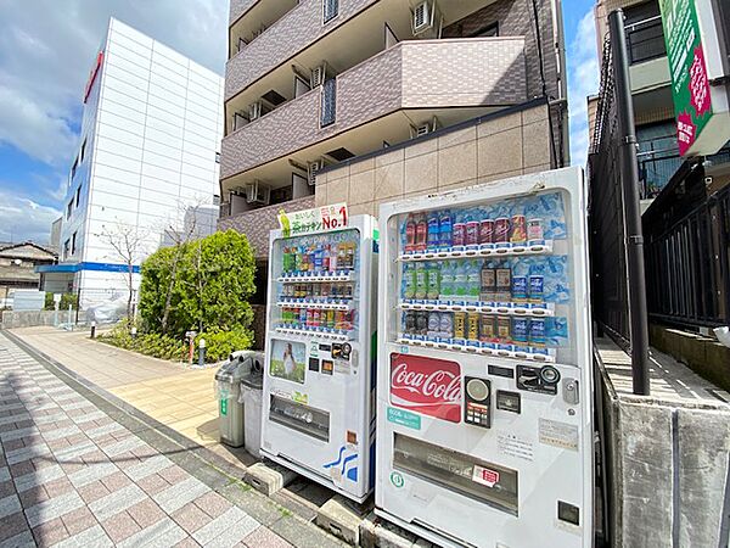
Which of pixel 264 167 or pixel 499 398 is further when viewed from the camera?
pixel 264 167

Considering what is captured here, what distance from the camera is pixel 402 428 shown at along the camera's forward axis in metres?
2.40

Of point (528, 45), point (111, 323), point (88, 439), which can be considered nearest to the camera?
point (88, 439)

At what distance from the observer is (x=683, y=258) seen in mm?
2506

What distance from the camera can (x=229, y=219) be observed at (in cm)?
1077

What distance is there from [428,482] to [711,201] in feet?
8.38

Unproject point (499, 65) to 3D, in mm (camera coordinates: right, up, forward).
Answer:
(2352, 3651, 5734)

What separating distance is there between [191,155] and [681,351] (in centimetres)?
2552

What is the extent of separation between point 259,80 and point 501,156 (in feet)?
28.1

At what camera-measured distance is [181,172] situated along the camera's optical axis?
2145 centimetres

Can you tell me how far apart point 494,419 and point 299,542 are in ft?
5.56

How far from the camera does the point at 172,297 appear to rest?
9891 millimetres

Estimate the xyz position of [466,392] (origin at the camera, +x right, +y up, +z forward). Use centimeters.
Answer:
(66, -76, 211)

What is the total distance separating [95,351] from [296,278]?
1007 centimetres

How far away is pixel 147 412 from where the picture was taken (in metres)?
4.90

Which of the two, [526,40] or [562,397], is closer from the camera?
[562,397]

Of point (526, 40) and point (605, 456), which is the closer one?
point (605, 456)

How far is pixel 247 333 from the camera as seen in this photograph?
374 inches

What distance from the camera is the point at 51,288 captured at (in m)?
24.1

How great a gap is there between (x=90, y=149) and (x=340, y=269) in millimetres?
23195

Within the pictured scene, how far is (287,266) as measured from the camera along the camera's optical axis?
355 cm

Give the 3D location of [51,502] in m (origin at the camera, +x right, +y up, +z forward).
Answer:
(-2.69, -1.96, 2.82)

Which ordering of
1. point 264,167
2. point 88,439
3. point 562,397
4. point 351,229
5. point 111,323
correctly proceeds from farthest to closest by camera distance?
point 111,323, point 264,167, point 88,439, point 351,229, point 562,397
